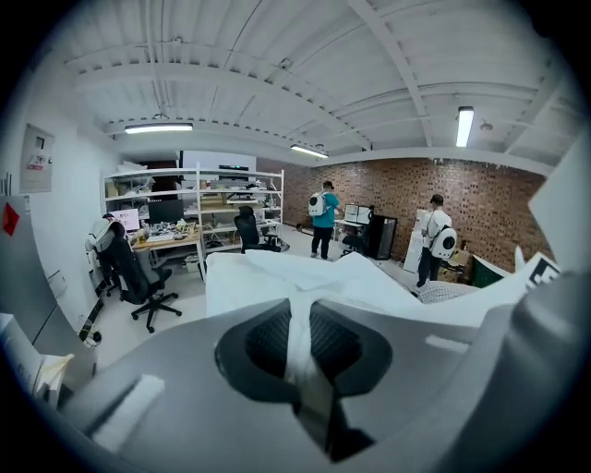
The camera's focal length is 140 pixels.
- point (317, 249) camera depth: 2.73 m.
- point (323, 251) camera distance: 2.60 m.
- distance from point (323, 251) to point (317, 249): 0.17 m.
